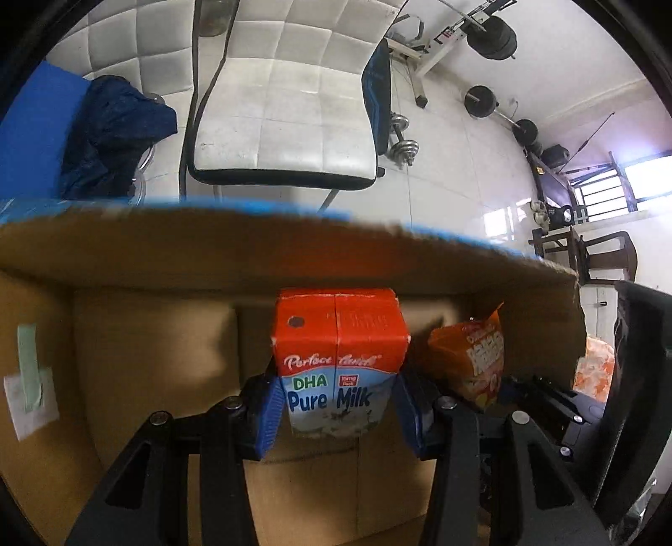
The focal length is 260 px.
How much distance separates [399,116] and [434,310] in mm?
1194

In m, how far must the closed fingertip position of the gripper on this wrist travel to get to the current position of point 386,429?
0.085

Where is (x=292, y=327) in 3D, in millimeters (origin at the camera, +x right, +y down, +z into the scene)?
(-17, 16, 91)

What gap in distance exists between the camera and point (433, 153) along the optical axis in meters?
1.205

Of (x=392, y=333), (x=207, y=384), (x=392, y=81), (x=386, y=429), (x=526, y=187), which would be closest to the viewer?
(x=392, y=333)

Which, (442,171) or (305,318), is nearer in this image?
(305,318)

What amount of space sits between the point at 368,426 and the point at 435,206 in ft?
3.966

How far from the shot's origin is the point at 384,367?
99mm

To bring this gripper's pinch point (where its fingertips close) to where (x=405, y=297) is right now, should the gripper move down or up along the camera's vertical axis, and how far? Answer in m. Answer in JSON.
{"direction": "up", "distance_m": 0.025}

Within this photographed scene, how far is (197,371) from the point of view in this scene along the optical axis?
12.1 cm

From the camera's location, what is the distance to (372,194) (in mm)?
1002

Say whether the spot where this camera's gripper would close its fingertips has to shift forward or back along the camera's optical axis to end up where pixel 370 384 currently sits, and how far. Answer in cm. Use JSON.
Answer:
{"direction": "back", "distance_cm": 2.6}

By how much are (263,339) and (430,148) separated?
1412mm

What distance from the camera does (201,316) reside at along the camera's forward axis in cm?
12.6

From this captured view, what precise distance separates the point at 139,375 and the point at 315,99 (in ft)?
2.144

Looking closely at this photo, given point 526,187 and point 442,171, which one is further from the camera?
point 526,187

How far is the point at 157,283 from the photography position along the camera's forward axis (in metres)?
0.107

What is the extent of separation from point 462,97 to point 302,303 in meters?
2.246

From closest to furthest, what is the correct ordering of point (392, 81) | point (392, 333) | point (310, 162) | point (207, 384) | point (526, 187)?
1. point (392, 333)
2. point (207, 384)
3. point (310, 162)
4. point (392, 81)
5. point (526, 187)

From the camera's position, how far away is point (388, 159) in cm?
106.2

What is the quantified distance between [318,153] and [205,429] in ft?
1.785

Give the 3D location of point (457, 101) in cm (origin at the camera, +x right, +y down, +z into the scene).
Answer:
(89.2, -136.5, 141.9)

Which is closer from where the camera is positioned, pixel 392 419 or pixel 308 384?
pixel 308 384

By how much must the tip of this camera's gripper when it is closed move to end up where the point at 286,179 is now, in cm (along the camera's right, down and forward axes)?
(-10.5, -24.5, 35.4)

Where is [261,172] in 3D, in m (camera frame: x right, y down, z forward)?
(-0.153, -0.219, 0.460)

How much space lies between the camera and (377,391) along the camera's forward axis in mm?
109

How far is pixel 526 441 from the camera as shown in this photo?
0.052 m
